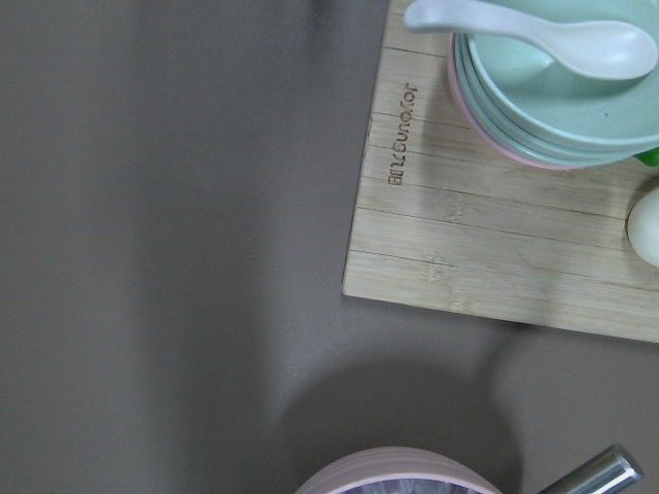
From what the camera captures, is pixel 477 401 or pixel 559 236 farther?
pixel 477 401

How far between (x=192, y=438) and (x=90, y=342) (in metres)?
0.107

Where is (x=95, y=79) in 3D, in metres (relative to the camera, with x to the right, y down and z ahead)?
(-0.170, -0.120, 0.343)

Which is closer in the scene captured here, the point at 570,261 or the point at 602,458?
the point at 602,458

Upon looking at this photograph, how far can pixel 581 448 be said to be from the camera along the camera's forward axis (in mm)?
370

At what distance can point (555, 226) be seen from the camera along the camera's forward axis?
342 mm

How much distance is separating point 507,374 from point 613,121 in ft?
0.644

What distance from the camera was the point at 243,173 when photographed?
1.146 feet

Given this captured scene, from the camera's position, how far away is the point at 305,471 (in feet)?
1.211

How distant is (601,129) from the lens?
264 mm

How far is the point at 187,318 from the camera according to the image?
358 mm

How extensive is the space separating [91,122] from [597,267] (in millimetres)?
382

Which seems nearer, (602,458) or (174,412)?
(602,458)

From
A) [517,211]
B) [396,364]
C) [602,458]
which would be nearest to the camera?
[602,458]

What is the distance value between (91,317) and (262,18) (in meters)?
0.254

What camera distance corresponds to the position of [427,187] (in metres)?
0.338

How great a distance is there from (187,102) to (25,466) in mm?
306

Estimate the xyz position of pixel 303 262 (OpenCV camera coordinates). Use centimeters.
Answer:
(-2.1, 1.3, 35.5)

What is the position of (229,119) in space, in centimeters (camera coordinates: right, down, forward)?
(-7.4, -9.1, 34.6)

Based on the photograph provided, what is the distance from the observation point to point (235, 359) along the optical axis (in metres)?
0.361

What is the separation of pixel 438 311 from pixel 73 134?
0.298 meters

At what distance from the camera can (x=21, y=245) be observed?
0.351 meters

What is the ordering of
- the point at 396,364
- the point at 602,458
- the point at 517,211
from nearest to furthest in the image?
the point at 602,458 < the point at 517,211 < the point at 396,364
